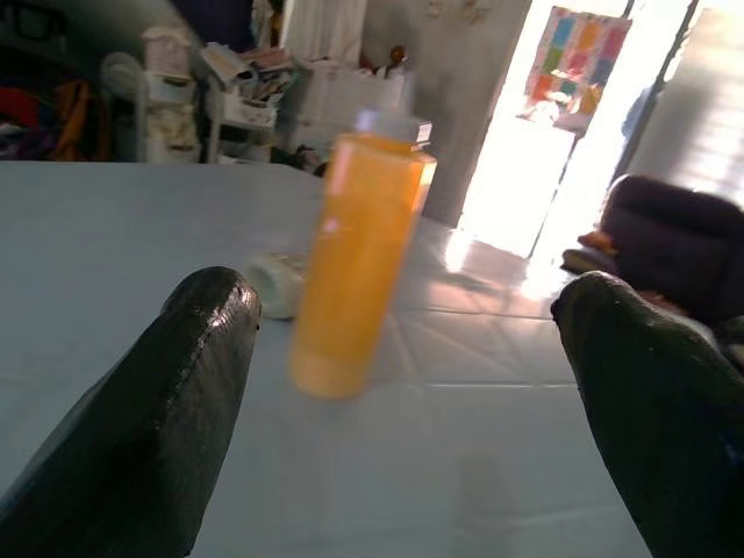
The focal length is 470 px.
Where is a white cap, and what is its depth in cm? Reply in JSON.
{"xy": [401, 130], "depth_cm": 24.2}
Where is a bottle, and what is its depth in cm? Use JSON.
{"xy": [378, 177], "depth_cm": 23.9}
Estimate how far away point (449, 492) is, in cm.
24.2
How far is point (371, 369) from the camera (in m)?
0.33
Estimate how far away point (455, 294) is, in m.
0.52
